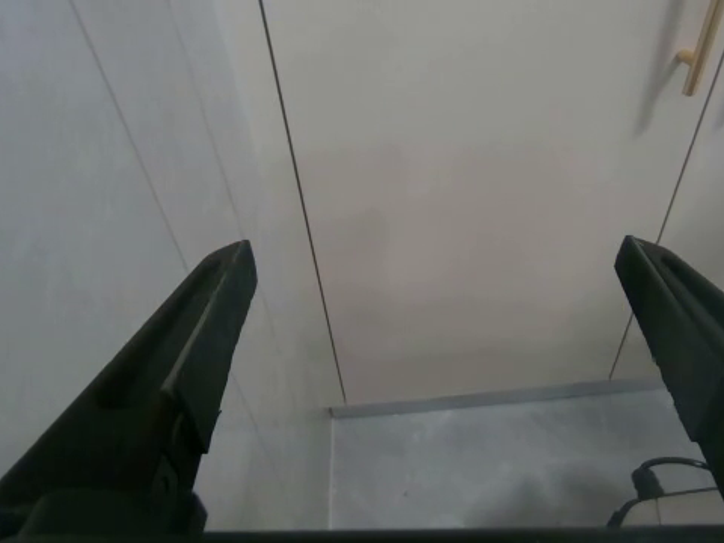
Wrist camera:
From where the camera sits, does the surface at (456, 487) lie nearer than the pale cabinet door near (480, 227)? No
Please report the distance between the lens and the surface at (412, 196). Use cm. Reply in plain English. From where the picture was taken, the surface at (412, 196) is about 49.5 cm away.
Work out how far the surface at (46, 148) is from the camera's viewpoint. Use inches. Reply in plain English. From where the picture was taken, the surface at (46, 148) is about 7.1 in away.
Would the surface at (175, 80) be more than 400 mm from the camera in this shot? No
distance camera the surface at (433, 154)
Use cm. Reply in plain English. The range from the camera to the surface at (433, 154) is 46.4 cm.
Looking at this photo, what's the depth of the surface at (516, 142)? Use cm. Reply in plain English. The surface at (516, 142) sits 45.9 cm from the camera.
